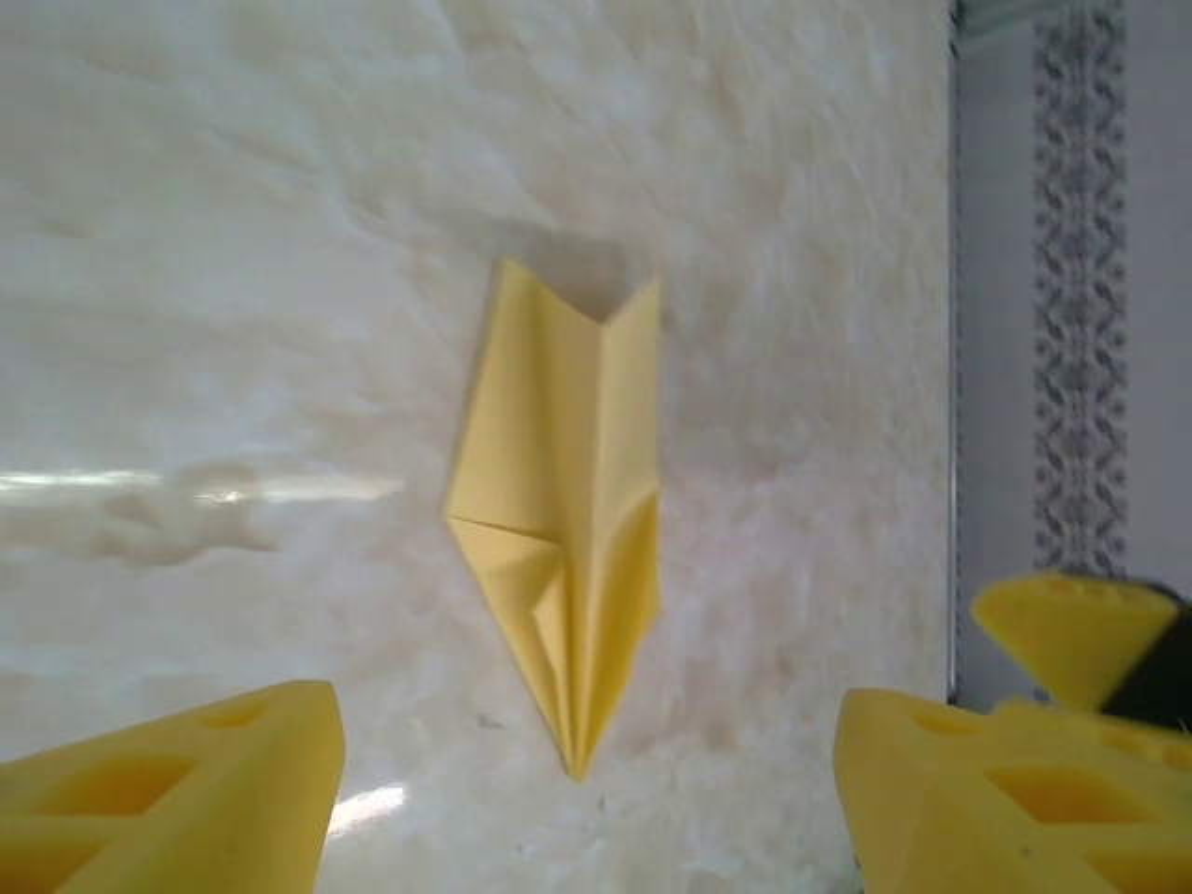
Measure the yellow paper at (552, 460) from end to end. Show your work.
Actual size ≈ 17.0 cm
Endpoints: (552, 293), (552, 731)
Size in the image = 731 - 293 = 438 px
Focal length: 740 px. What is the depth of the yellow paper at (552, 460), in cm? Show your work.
Depth = focal length · actual size / size in the image = 740 · 17.0 / 438 = 28.7 cm
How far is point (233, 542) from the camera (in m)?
0.203
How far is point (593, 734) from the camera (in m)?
0.297
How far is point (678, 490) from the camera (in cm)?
34.8
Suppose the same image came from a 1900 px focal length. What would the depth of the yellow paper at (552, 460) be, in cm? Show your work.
Depth = focal length · actual size / size in the image = 1900 · 17.0 / 438 = 73.7 cm
